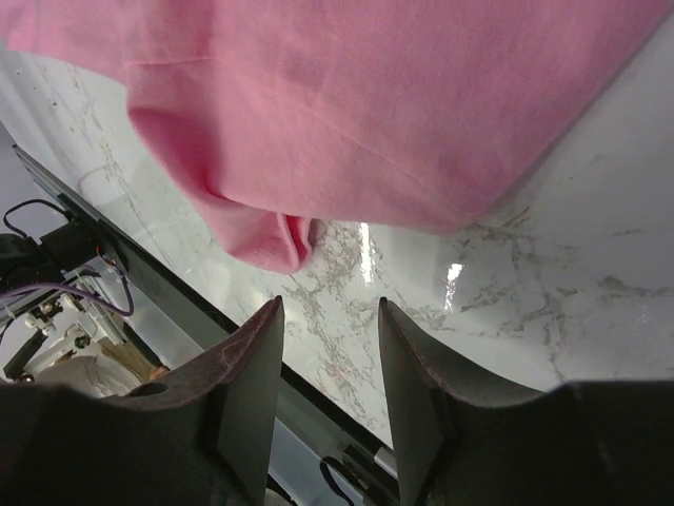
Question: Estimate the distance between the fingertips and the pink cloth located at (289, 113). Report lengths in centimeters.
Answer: Around 6.9 cm

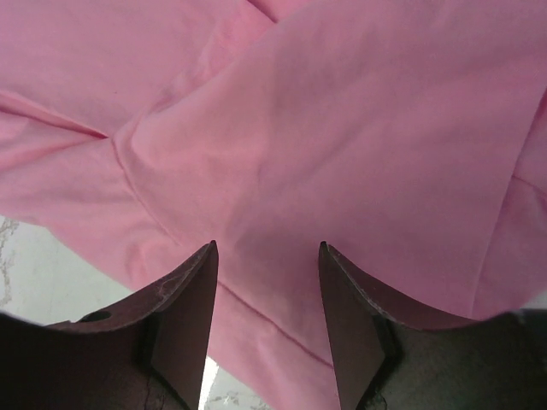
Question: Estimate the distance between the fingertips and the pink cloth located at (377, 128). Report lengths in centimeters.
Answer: Around 7.5 cm

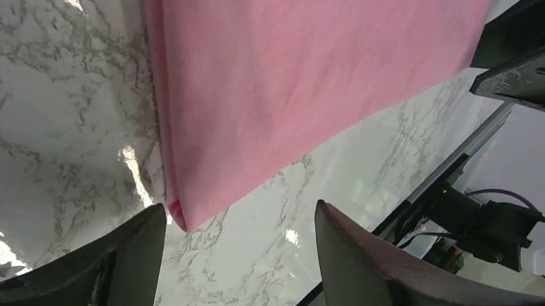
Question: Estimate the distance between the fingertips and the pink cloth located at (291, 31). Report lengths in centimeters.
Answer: Around 7.2 cm

